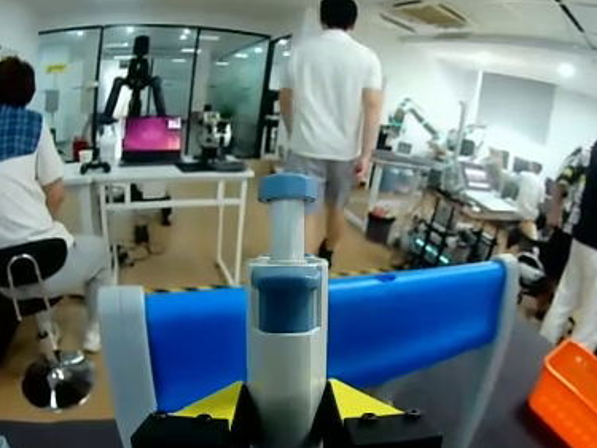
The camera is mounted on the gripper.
Depth of the pipette @ column 285, row 383 from the viewer? Give it in m.

0.08 metres

Is point column 540, row 335 farther from the camera than point column 179, row 219, or is it the other way around?

point column 179, row 219

Depth estimate for point column 335, row 37, please. Give it in m.

1.54 metres

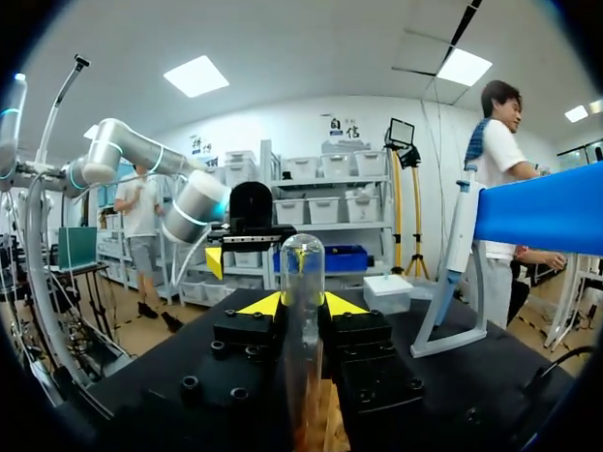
Depth of point column 361, row 64 from the viewer? Give it in m.

1.61 metres

Depth estimate for point column 270, row 66, please. Give it in m.

1.68 metres

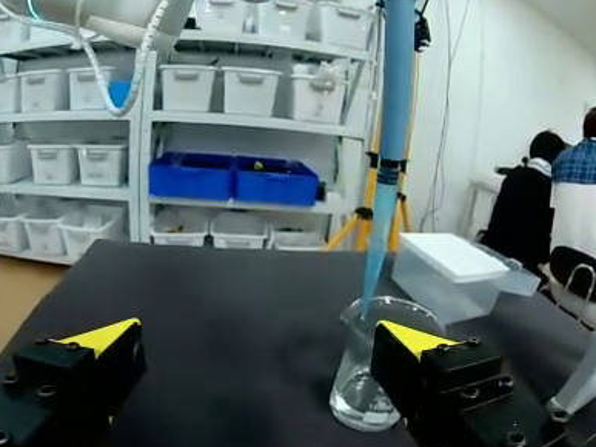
Depth of point column 395, row 287 from the viewer? Give it in m.

0.42 metres

Depth estimate for point column 467, row 137, please. Give it in m.

2.37 metres

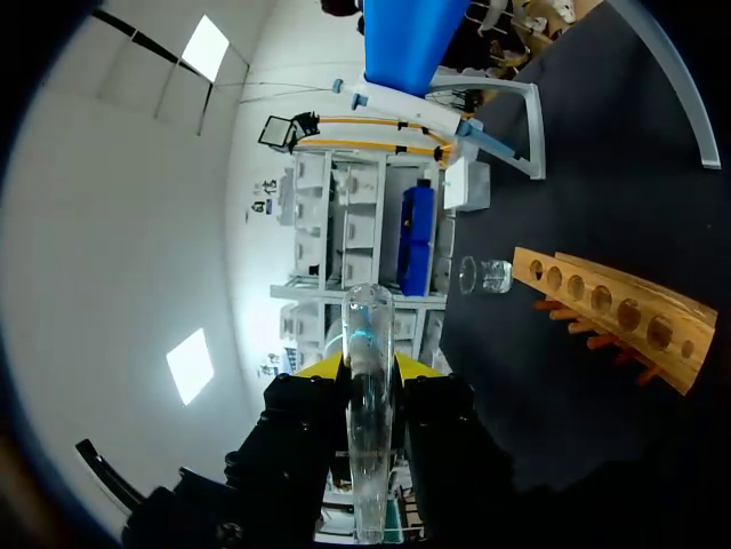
Depth of point column 351, row 159 from the viewer? Give it in m.

2.01 metres

Depth estimate for point column 338, row 269, please. Give it in m.

2.31 metres

